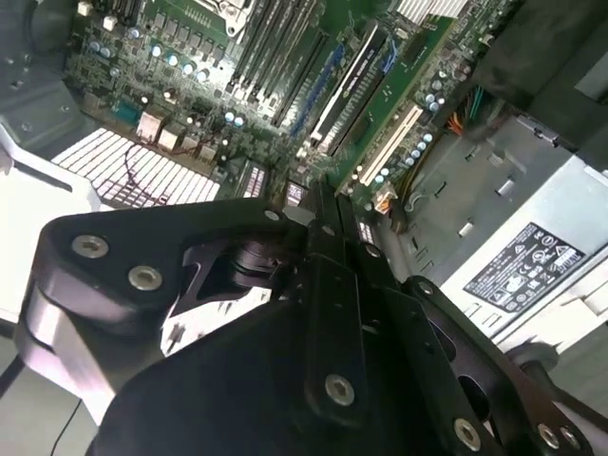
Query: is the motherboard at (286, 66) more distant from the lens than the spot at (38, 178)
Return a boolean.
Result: true
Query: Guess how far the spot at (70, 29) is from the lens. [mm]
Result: 313
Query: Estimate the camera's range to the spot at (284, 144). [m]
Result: 0.364
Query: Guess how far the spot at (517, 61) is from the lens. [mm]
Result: 252
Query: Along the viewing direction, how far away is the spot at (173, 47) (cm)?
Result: 32.0
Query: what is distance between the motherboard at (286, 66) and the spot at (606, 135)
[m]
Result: 0.234
